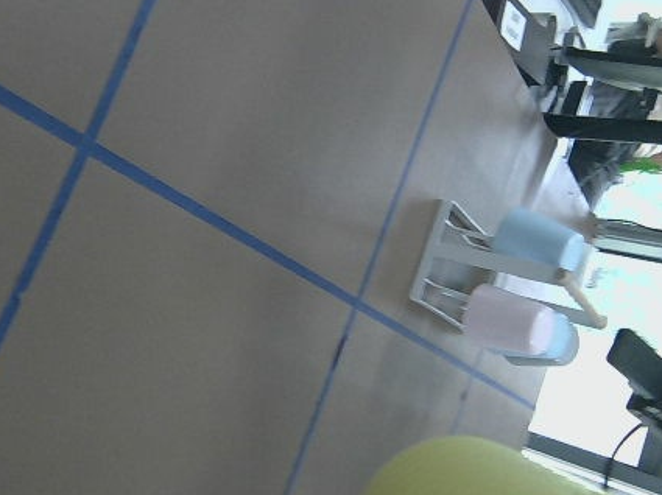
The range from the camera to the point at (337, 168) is 69.9 cm.
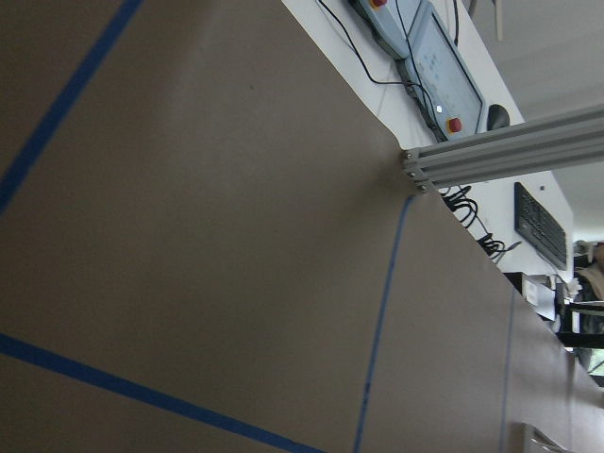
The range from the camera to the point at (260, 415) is 39.1 cm.
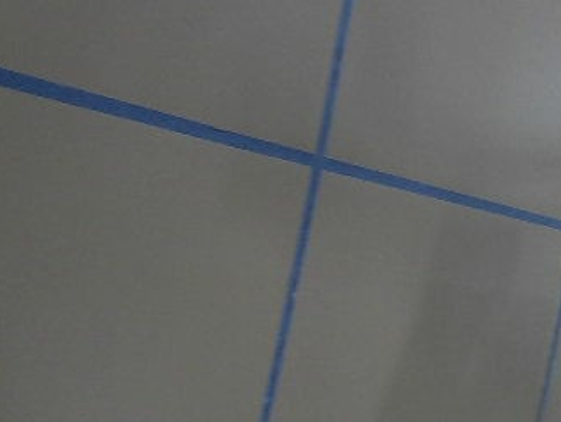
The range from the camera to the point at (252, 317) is 58.4 cm.
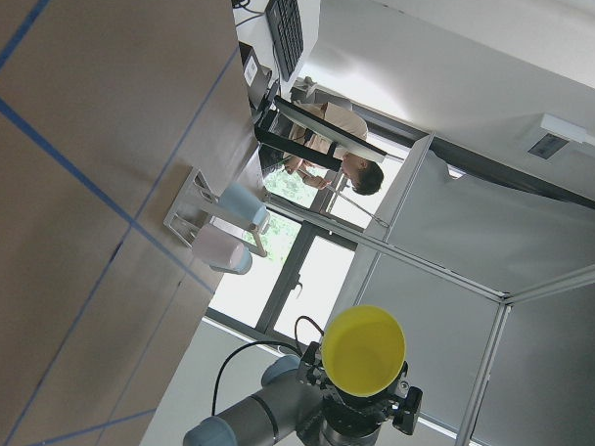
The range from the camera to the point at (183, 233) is 102.1 cm.
